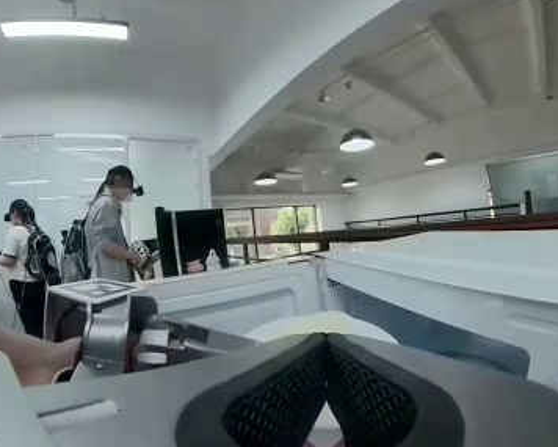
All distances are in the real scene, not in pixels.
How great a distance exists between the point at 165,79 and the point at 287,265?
3716mm

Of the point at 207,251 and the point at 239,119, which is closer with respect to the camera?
the point at 207,251

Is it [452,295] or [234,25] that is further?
[234,25]

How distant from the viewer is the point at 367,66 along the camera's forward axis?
296.4cm

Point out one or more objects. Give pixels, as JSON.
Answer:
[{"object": "dish", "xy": [298, 327]}]

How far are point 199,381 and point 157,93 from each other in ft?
12.414

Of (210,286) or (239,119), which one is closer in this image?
(210,286)

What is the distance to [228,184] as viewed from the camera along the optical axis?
465.7cm

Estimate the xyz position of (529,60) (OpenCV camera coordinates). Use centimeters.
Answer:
(372.9, -256.4, 190.7)

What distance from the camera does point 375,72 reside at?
10.023 feet

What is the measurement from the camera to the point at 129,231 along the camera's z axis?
284.5 centimetres

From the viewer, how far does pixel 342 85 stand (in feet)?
10.746

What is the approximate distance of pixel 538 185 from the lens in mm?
2729

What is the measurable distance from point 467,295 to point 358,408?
111 mm

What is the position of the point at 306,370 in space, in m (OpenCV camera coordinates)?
(0.009, 0.061, 0.090)

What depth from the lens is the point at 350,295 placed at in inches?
13.83

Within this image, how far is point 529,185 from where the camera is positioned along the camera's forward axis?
288.7 centimetres

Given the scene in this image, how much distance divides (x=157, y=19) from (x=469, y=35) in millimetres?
4027
